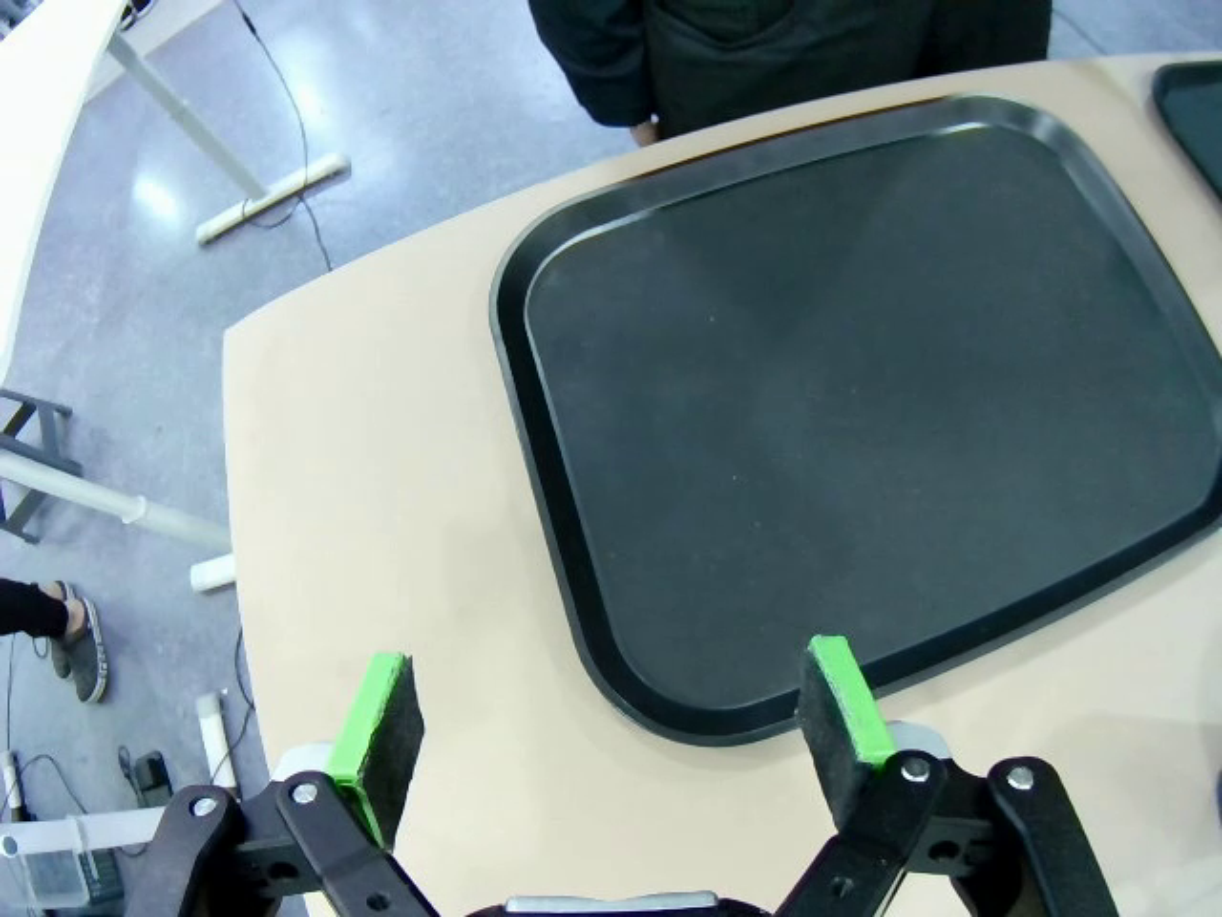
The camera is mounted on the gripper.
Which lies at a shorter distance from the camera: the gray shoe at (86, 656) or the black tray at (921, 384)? the black tray
